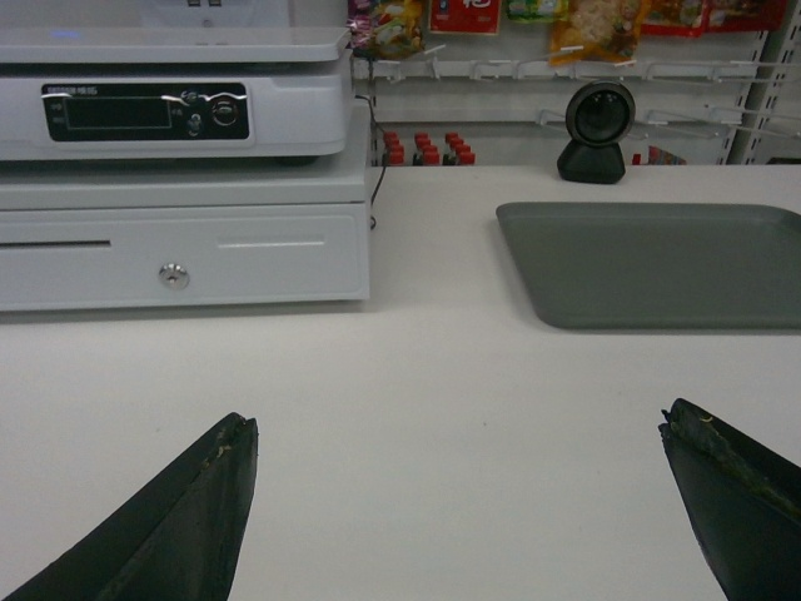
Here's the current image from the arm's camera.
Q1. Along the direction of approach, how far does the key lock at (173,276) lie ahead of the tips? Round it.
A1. About 28 cm, forward only.

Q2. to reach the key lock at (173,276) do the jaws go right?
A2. No

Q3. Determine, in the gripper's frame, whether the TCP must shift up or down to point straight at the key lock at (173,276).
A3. Move the gripper down.

